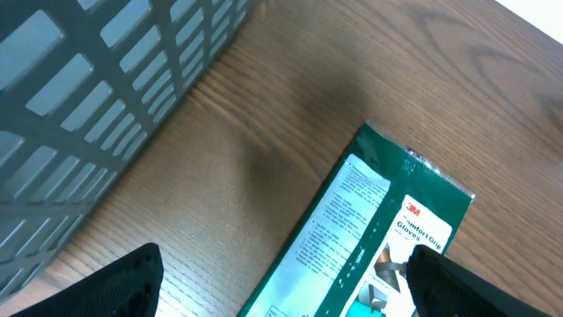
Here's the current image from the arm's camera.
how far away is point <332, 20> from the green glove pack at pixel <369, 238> 245mm
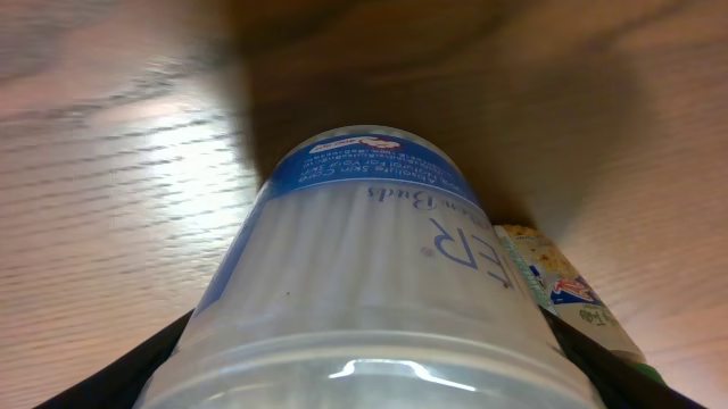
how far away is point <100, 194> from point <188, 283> 48mm
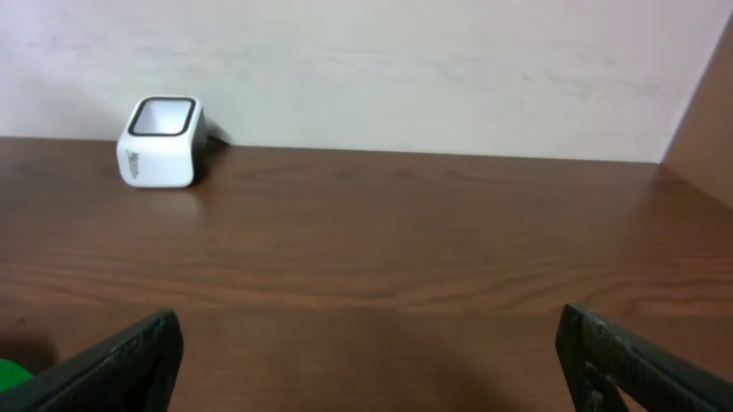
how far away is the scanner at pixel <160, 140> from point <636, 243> 573mm
